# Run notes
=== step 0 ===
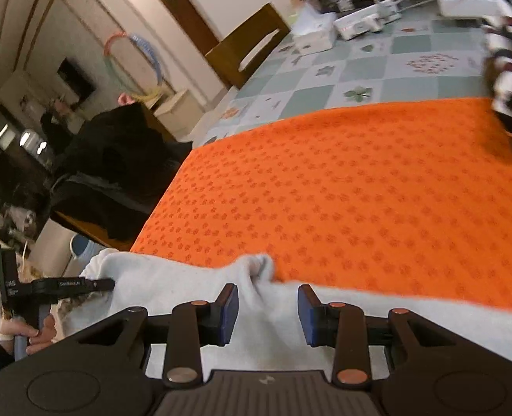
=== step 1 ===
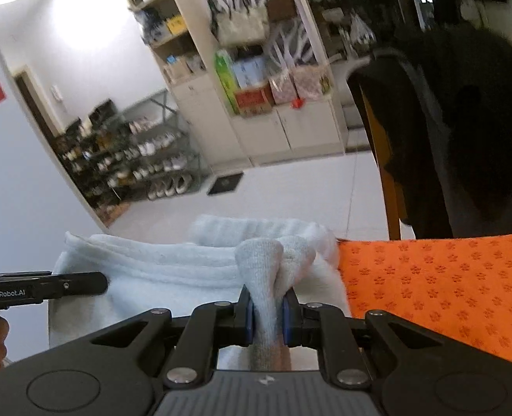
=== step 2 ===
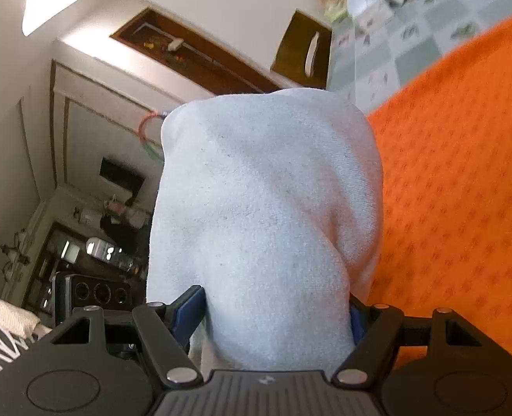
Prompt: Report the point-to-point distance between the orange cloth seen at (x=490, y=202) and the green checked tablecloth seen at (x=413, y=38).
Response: 38.8 cm

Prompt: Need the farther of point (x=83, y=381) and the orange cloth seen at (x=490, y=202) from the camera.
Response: The orange cloth seen at (x=490, y=202)

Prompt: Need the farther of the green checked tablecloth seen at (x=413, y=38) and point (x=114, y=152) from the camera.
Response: Point (x=114, y=152)

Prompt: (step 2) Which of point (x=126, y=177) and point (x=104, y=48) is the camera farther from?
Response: Point (x=126, y=177)

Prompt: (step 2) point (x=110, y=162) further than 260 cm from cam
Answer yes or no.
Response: Yes

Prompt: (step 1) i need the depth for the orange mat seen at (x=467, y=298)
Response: 21.6 cm

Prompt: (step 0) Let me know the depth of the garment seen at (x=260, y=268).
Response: 29.2 cm

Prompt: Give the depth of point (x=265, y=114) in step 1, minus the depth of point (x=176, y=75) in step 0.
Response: -52.0 cm

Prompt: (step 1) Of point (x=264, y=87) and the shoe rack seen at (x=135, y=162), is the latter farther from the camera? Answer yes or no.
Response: Yes

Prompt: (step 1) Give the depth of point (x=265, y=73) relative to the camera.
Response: 208.8 cm

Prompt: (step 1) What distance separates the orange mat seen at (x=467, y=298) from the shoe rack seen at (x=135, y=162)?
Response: 290.1 cm

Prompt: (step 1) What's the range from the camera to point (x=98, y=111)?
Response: 250.7 cm

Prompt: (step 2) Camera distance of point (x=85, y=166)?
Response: 390.6 cm

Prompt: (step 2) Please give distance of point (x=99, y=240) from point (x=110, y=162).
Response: 145.2 cm

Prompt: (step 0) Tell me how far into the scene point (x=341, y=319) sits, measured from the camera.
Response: 8.4 cm

